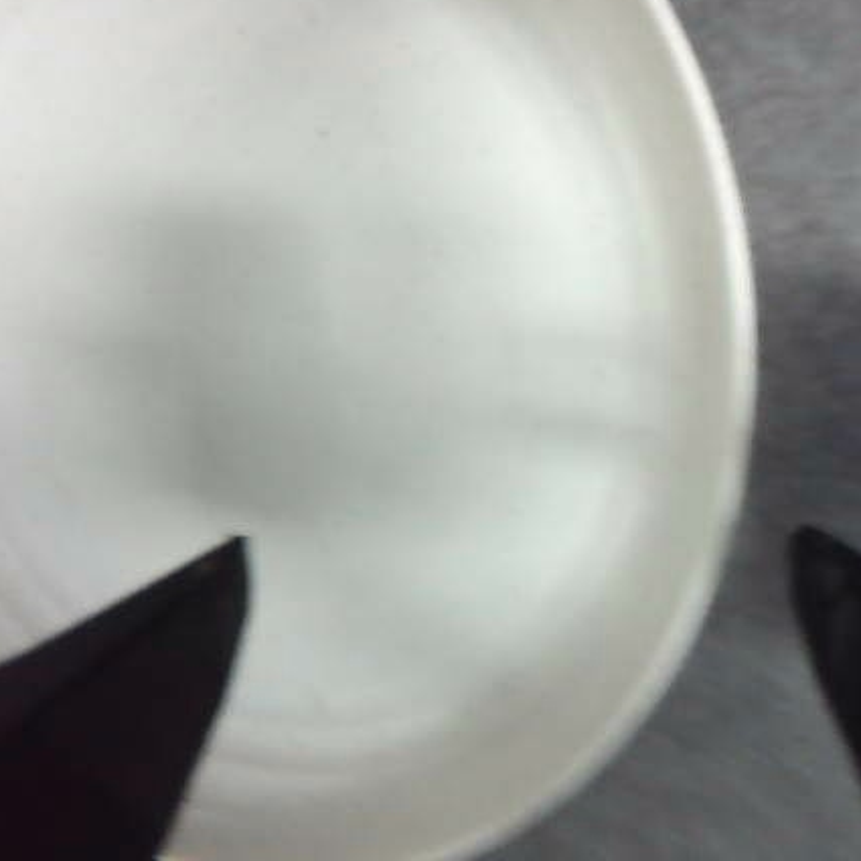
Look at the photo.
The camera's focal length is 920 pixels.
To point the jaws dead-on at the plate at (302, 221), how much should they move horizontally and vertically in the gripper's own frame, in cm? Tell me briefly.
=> Move 4.0 centimeters to the left and 3.9 centimeters up.
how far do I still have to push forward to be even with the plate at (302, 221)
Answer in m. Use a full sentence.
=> Only counting the approach direction, the plate at (302, 221) is forward of the fingertip plane by 0.053 meters.
